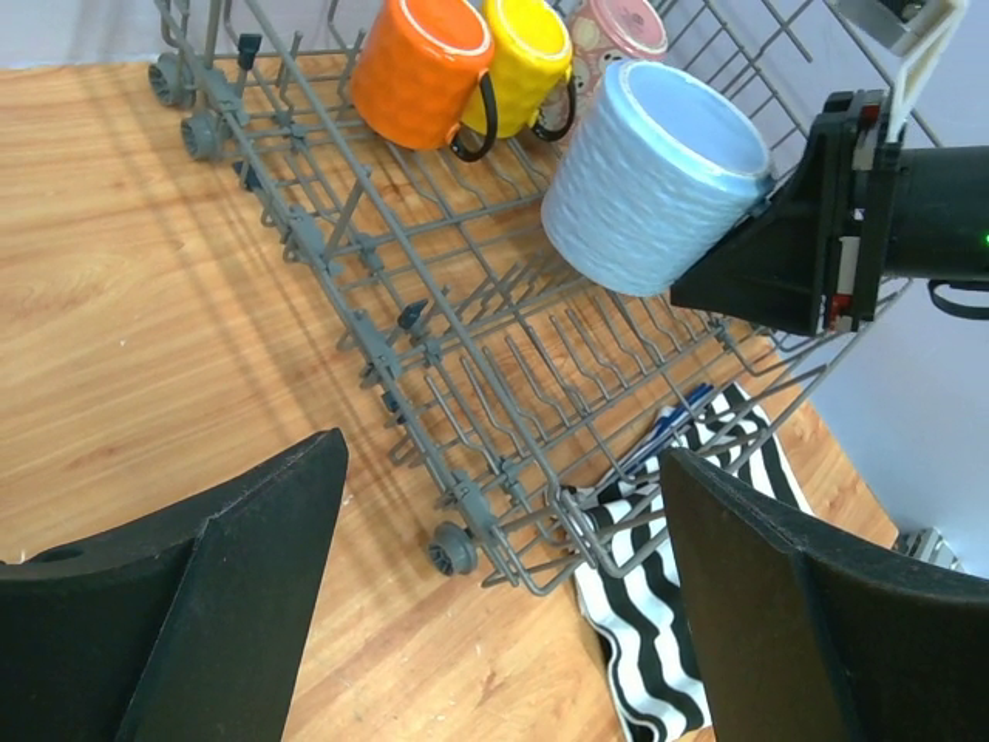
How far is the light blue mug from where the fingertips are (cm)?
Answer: 17.7
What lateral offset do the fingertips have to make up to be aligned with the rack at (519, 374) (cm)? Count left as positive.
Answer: -0.8
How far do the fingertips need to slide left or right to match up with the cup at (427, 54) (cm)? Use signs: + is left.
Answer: +5.9
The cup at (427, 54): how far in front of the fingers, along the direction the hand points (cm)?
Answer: 34.4
